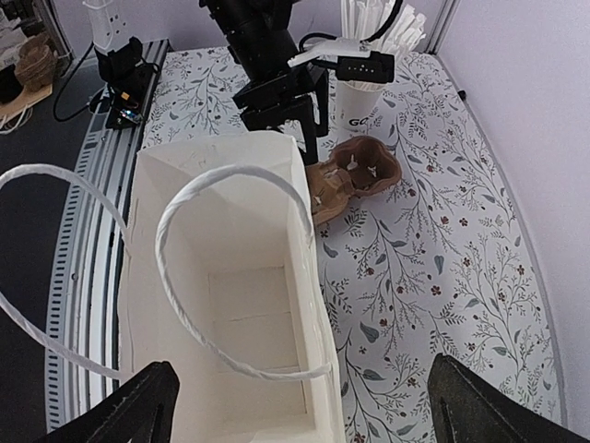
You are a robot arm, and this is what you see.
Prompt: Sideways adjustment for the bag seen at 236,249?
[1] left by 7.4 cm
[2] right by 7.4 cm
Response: 1

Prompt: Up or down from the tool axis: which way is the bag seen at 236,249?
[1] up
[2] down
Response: 2

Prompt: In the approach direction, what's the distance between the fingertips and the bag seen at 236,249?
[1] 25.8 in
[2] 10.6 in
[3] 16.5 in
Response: 2

